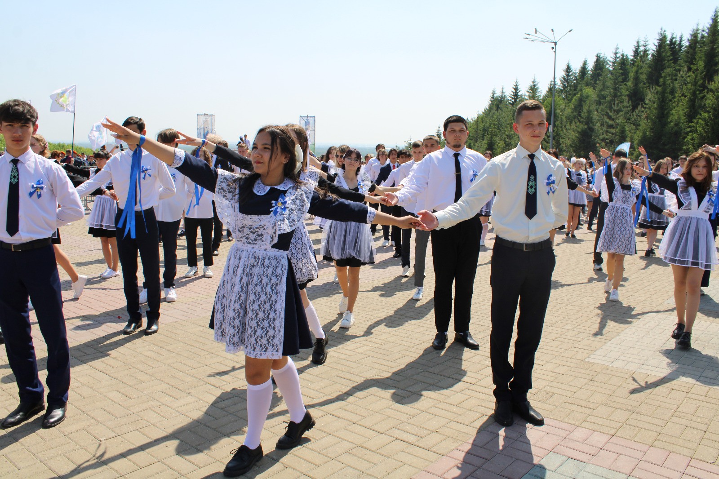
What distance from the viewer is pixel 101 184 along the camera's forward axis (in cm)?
661

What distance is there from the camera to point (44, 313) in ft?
13.2

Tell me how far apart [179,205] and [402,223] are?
533 cm

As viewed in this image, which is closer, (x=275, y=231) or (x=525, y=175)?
(x=275, y=231)

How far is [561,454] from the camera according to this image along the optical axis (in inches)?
141

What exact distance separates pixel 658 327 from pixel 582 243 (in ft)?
27.5

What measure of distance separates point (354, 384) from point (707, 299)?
21.4ft

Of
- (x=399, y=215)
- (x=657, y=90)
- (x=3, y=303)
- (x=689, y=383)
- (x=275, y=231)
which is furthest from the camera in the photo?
(x=657, y=90)

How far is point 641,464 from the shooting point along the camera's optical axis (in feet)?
11.3

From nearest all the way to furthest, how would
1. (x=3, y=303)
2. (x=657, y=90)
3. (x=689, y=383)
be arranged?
(x=3, y=303), (x=689, y=383), (x=657, y=90)

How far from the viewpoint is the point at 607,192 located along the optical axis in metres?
9.14

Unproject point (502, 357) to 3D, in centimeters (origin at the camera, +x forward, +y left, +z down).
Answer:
(412, -113, 93)

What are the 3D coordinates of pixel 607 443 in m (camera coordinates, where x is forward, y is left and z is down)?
(3.72, -1.77, 1.46)

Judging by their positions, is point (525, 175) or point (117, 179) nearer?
point (525, 175)

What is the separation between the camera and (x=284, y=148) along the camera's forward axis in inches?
134

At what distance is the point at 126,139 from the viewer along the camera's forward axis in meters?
3.26

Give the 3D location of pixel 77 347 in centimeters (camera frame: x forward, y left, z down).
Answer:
(577, 312, 120)

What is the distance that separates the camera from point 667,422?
406 cm

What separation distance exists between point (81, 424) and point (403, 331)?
3657 mm

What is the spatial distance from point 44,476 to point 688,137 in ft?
177

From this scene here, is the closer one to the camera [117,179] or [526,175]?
[526,175]

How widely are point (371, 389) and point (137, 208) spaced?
3.63 m

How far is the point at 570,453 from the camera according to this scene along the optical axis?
3588 millimetres
